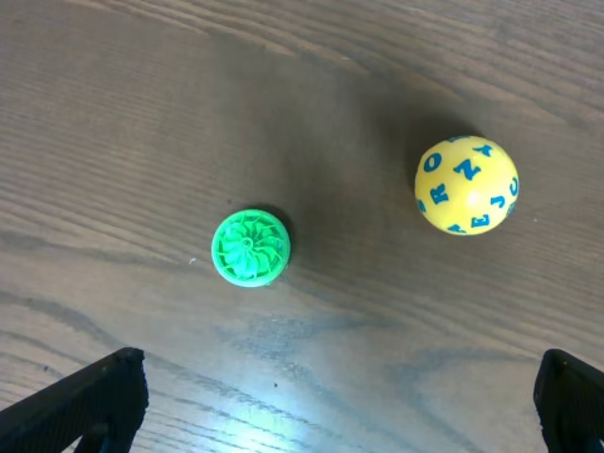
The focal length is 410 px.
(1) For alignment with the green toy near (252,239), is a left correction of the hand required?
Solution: yes
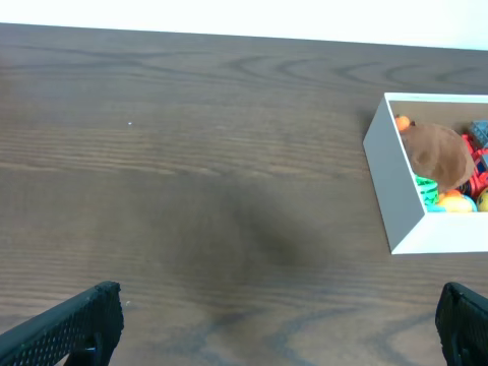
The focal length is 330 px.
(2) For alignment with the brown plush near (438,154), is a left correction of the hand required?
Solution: no
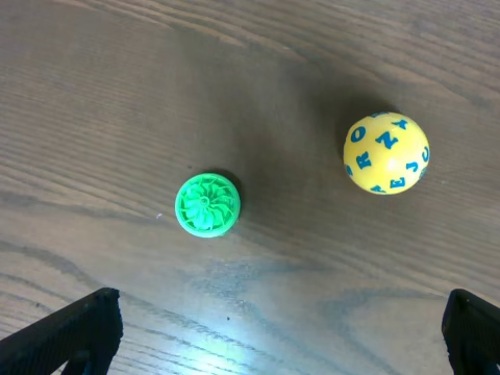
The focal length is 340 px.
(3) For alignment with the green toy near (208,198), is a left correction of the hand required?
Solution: yes
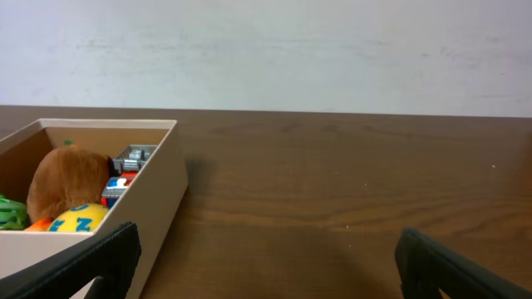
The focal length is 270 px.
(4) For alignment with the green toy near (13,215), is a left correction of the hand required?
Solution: yes
